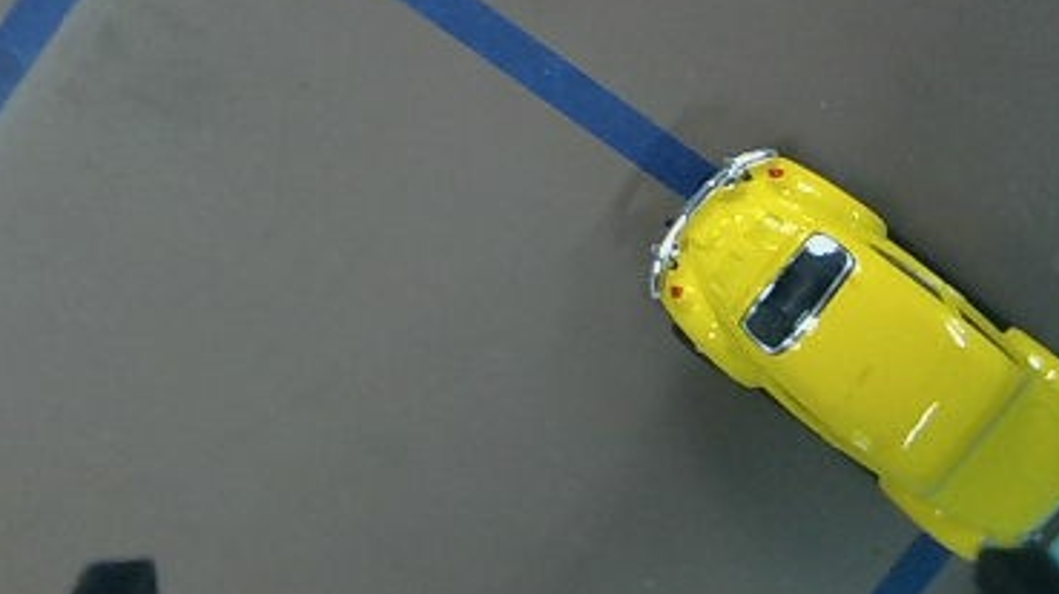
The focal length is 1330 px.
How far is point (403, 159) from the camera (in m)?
0.27
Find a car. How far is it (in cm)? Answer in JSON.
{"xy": [782, 279], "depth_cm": 24.4}
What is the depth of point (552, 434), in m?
0.28
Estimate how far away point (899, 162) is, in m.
0.28
